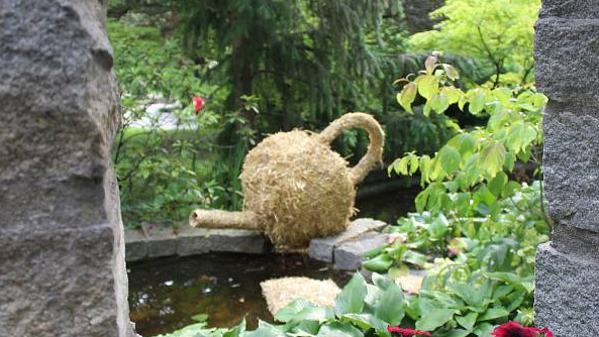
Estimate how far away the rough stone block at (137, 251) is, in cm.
539.1
